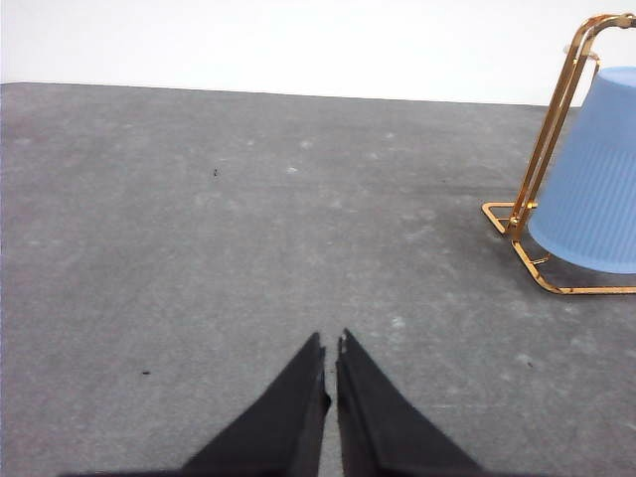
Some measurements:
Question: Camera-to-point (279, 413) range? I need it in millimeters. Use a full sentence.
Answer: The depth of point (279, 413) is 83 mm.

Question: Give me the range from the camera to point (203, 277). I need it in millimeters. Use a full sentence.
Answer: In this image, the depth of point (203, 277) is roughly 317 mm.

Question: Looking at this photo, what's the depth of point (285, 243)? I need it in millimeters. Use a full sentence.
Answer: The camera sees point (285, 243) at a depth of 358 mm.

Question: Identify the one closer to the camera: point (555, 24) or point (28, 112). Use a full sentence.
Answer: Measured from the camera, the closer of point (555, 24) and point (28, 112) is point (28, 112).

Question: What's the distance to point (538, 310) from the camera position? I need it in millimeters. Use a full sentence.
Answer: From the lens, point (538, 310) is about 312 mm away.

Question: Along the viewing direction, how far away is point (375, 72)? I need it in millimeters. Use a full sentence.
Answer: The camera's distance to point (375, 72) comes out to 686 mm.

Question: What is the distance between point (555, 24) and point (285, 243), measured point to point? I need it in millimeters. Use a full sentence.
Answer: The estimated distance from point (285, 243) to point (555, 24) is 571 mm.

